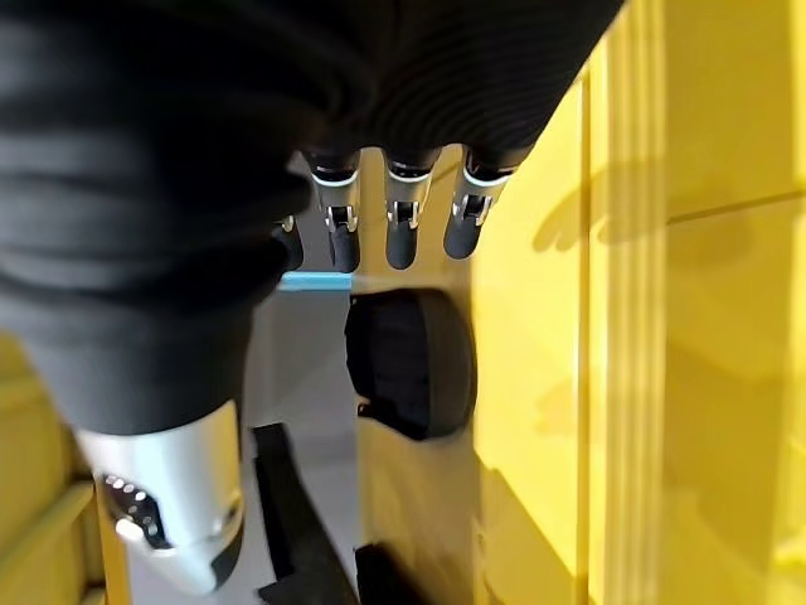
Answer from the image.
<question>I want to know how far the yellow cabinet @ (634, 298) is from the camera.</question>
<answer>approx. 25.7 centimeters</answer>
